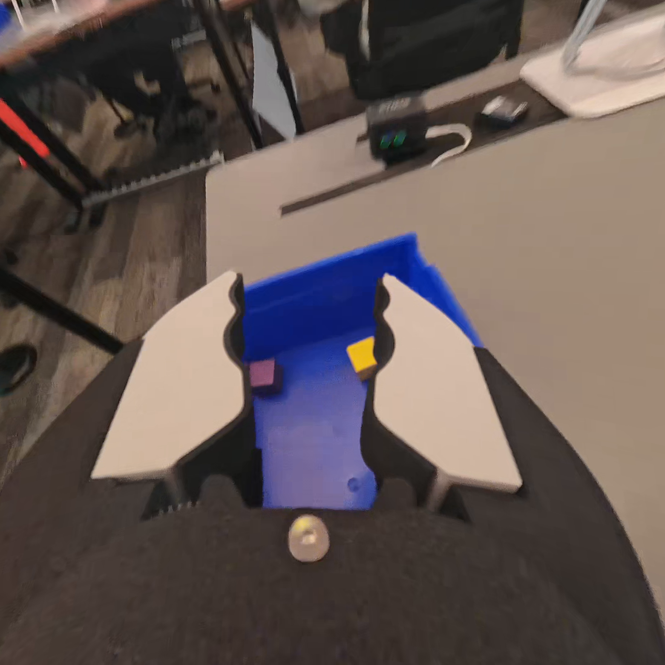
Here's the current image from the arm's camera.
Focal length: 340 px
The spot at [27, 402] is further than the spot at [359, 275] by how much? Report lengths in inches. Answer in a sentence. Behind the spot at [359, 275], at a greater camera distance, sits the spot at [27, 402], by 42.1 inches.
The spot at [134, 302] is further than the spot at [582, 206] by how much? Report lengths in inches. Answer in a sentence. Behind the spot at [582, 206], at a greater camera distance, sits the spot at [134, 302], by 43.9 inches.
The spot at [510, 172] is further than the spot at [336, 311] by how much? Report lengths in inches. Answer in a sentence. Behind the spot at [336, 311], at a greater camera distance, sits the spot at [510, 172], by 3.6 inches.
distance camera the spot at [336, 656]
Report lengths in inches. Answer in a sentence. The depth at the spot at [336, 656] is 1.7 inches.
How far apart are the spot at [134, 302] and the spot at [510, 172] in real space, point to point? Report lengths in inches. Answer in a sentence. Measured point to point, the spot at [134, 302] and the spot at [510, 172] are 60.6 inches apart.
In the actual world, the spot at [27, 402] is how far from the spot at [336, 656]? Report lengths in inches. Answer in a sentence. The actual distance between the spot at [27, 402] and the spot at [336, 656] is close to 71.8 inches.
Judging from the image, how far is the spot at [336, 311] from the spot at [582, 206]? Report lengths in inches. Answer in a sentence. distance from the spot at [336, 311] to the spot at [582, 206] is roughly 11.2 inches
